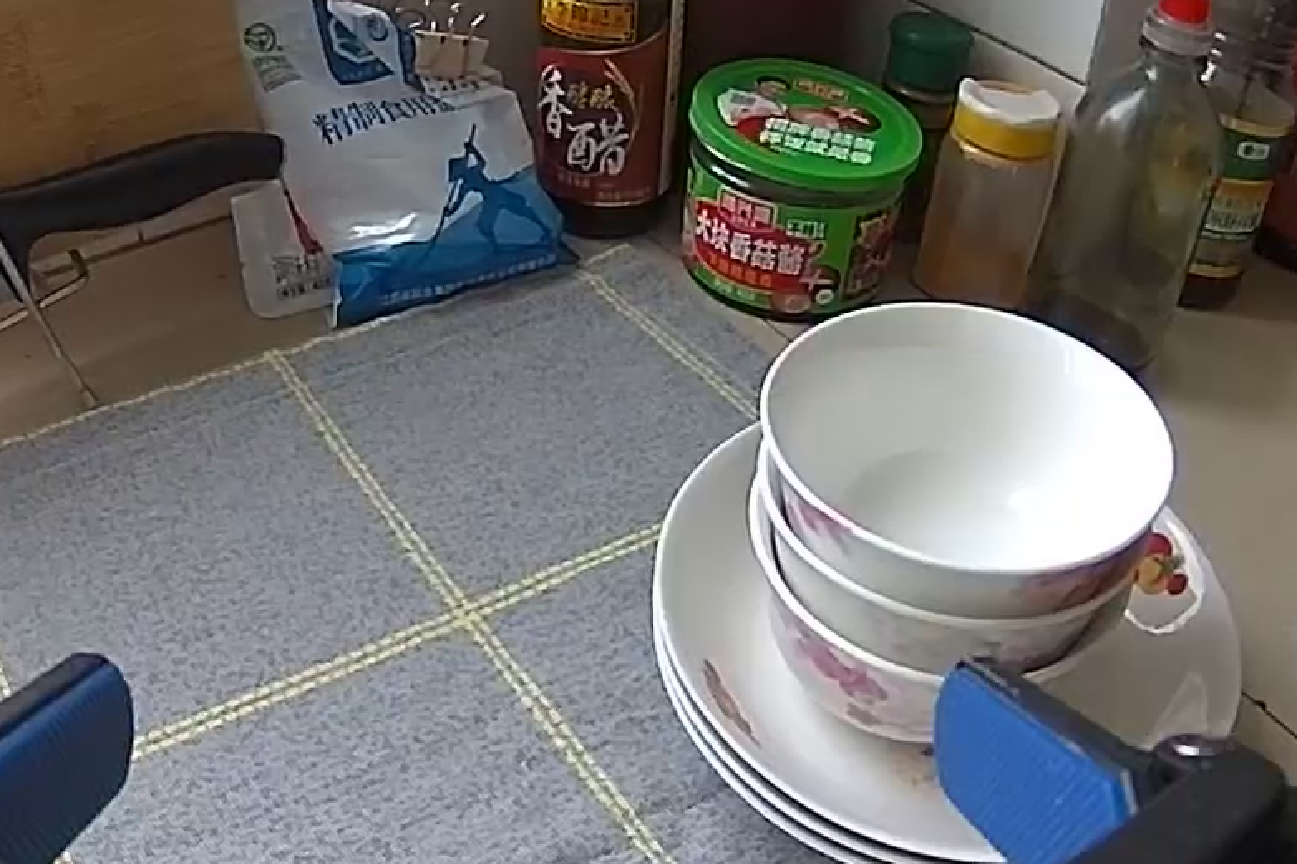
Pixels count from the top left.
Would a gripper moving from the dark vinegar bottle at (599, 110) to the green-lidded jar at (801, 155) need to go rightward in the frame?
Options: no | yes
yes
If this photo were rotated 90 degrees counterclockwise, would the green-lidded jar at (801, 155) be above or below the dark vinegar bottle at (599, 110)?
Options: below | above
above
